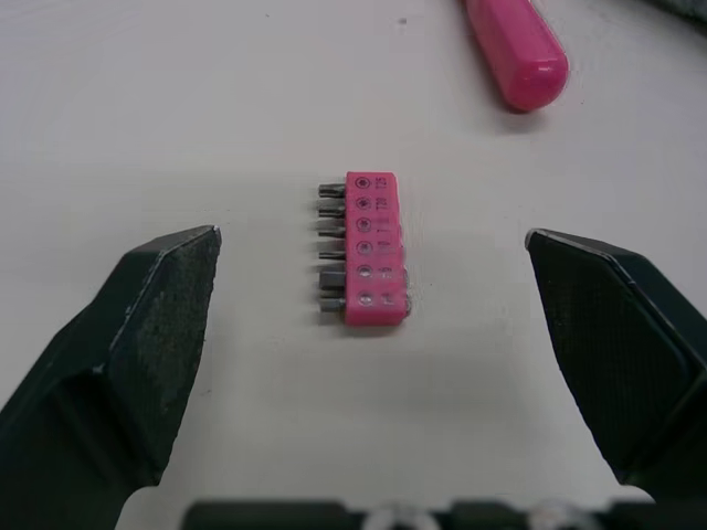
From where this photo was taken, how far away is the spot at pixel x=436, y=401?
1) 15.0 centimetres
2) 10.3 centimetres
2
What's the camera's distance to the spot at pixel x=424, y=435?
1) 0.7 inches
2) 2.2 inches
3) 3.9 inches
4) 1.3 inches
3
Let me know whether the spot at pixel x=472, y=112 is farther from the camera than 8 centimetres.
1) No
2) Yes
2
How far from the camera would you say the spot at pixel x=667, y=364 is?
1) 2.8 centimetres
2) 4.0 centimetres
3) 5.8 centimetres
3
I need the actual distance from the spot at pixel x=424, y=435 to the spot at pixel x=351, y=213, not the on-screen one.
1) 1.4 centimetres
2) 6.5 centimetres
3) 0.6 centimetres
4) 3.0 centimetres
2
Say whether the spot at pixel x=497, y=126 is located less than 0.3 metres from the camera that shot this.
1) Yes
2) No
1
